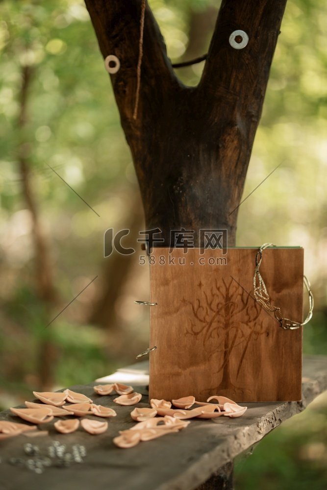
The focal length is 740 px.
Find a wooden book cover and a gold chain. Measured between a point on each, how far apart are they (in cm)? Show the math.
Wooden book cover: pixel (224, 325), depth ≈ 103.5 cm
Gold chain: pixel (265, 297), depth ≈ 103.3 cm
Gap in the image plane ≈ 7.0 cm
Depth gap = 103.5 - 103.3 = 0.2 cm
Total distance = √(gap in the image plane² + depth gap²) = √(7.0² + 0.2²) = 7.0 cm
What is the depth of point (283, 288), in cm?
103.6
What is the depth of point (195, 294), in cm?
103.2
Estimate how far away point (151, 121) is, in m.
1.112
